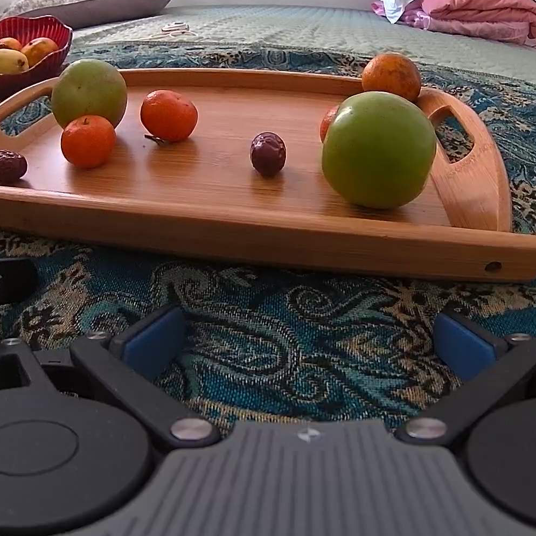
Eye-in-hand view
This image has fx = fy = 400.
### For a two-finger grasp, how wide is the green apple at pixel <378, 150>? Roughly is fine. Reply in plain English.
2 inches, roughly.

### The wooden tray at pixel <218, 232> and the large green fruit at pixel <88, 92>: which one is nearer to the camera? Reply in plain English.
That would be the wooden tray.

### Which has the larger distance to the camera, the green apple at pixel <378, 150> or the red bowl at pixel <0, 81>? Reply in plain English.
The red bowl.

